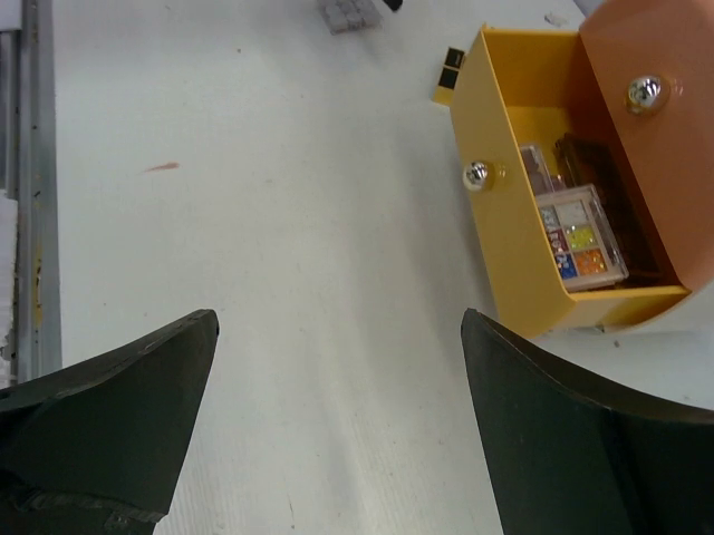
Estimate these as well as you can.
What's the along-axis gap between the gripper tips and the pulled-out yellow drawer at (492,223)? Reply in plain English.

Estimated 147 millimetres.

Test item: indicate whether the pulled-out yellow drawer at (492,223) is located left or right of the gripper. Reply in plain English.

Should be right.

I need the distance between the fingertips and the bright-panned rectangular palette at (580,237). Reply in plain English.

Close to 223 millimetres.

